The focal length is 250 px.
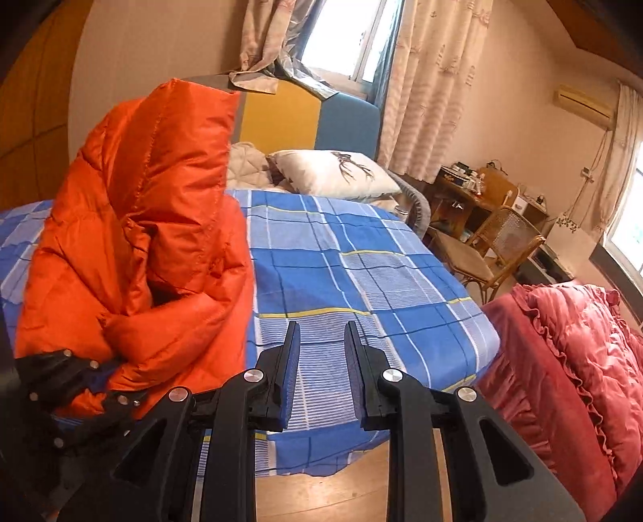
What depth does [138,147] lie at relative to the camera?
4.29 inches

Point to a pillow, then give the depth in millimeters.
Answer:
(333, 172), 839 millimeters

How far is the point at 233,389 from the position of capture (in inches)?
2.62

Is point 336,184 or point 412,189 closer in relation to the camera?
point 336,184

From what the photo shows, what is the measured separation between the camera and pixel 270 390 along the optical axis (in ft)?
0.238

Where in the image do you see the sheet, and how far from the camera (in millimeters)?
[361,273], 413 millimeters

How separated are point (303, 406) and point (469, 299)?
15.34 inches

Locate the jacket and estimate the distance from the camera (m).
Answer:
[145,257], 0.118 m

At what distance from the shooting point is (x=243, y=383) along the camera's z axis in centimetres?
7.0

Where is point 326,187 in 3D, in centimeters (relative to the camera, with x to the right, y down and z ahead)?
(1.7, -27.4, 80.0)

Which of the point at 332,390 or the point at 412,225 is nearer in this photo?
the point at 332,390

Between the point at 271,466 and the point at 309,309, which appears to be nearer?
the point at 271,466

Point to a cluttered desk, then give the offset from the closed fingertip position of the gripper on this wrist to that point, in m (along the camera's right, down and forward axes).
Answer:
(461,185), offset (0.963, -0.617, 1.322)

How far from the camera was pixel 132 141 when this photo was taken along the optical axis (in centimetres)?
10.8

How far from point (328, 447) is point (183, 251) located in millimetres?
228

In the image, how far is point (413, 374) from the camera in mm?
269

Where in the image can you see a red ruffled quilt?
(570, 361)

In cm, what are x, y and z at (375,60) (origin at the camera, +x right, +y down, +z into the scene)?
(32.7, -128.9, 109.7)

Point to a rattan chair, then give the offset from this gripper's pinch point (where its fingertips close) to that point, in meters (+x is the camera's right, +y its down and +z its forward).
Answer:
[494,245], offset (0.904, -0.165, 0.946)

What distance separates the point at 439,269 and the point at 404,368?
291mm

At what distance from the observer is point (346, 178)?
0.855m

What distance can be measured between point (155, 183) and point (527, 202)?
234.2 cm

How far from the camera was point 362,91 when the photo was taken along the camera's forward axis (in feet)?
4.029
